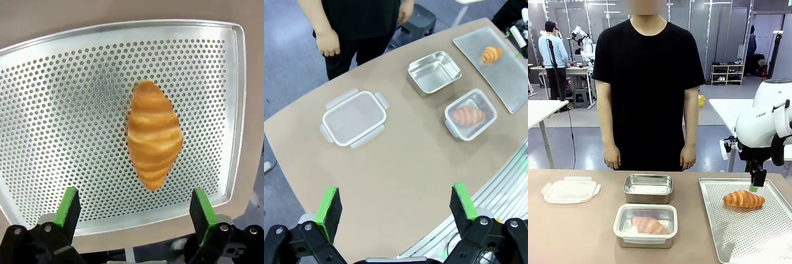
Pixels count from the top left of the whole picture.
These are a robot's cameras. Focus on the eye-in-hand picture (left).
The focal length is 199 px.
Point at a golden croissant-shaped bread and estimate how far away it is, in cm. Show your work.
Pixel: (153, 134)
Endpoints: (126, 140), (181, 129)
Span in pixels = √((181 − 126)² + (140 − 129)²) = 56 px
Physical span ≈ 6.6 cm
Depth = focal length × physical span ÷ span in pixels = 199 × 6.6 ÷ 56 = 23.5 cm
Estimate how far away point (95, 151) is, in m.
0.262
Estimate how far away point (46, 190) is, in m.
0.275
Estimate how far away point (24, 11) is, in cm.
18.0
